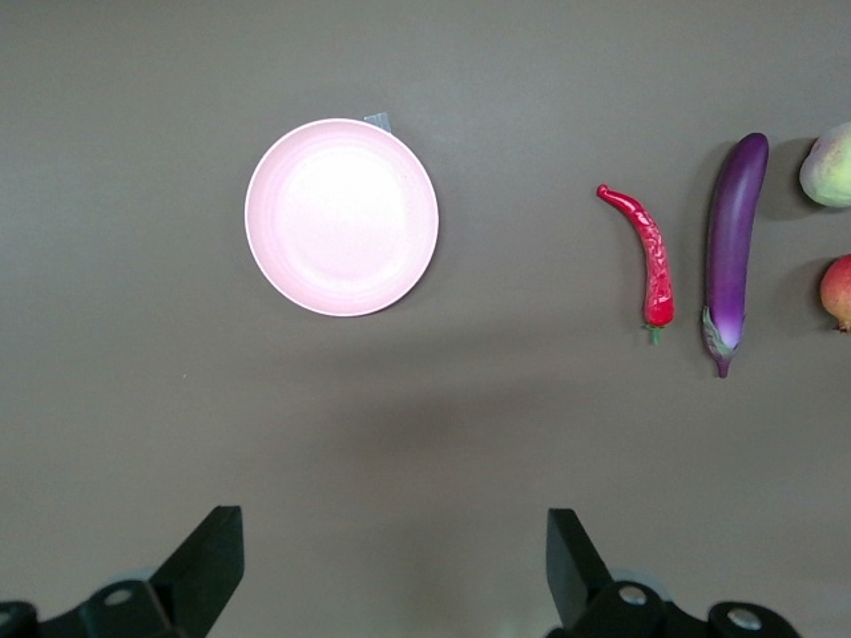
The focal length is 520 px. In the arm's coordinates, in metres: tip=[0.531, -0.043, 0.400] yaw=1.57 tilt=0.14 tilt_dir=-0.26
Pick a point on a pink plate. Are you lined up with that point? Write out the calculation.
Pink plate: at (341, 202)
Spot straight below the gripper: (432, 299)
Offset right in the image ≈ -0.093 m
Offset up in the image ≈ 0.105 m
Image right, in the arm's axes = (cos(yaw), sin(yaw)) = (cos(1.57), sin(1.57)) = (0.001, 1.000)
Image up, in the arm's axes = (-sin(yaw), cos(yaw)) = (-1.000, 0.001)
Move = offset right × image right + offset up × image up = -0.093 × (0.001, 1.000) + 0.105 × (-1.000, 0.001) = (-0.105, -0.093) m
New position = tip + move = (0.531, -0.043) + (-0.105, -0.093) = (0.426, -0.136) m
Distance to move = √((-0.105)² + (-0.093)²) = 0.140 m
Lined up (within 0.02 m)? 0.140 ≥ 0.02, so no
